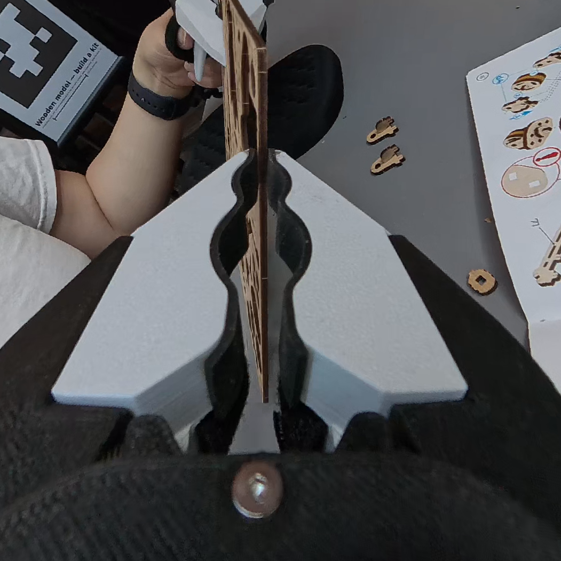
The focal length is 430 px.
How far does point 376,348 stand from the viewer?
0.248 feet

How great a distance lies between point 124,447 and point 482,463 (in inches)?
1.87

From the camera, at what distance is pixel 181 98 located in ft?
1.219

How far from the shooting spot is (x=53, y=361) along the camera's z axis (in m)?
0.072

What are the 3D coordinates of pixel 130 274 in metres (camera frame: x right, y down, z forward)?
(-0.030, -0.002, 0.086)

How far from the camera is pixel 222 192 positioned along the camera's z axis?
0.107 m

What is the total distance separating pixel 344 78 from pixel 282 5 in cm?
24.3

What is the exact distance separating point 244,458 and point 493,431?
0.114ft

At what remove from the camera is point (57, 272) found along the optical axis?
1.122 feet

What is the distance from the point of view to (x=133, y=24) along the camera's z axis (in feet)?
3.689

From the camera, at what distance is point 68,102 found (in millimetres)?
722

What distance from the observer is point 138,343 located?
0.246ft

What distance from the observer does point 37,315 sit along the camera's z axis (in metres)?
0.079

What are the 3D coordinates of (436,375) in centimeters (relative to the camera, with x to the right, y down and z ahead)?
(2.4, 1.3, 7.2)

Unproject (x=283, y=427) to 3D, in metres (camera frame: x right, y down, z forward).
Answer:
(0.000, 0.064, 0.220)
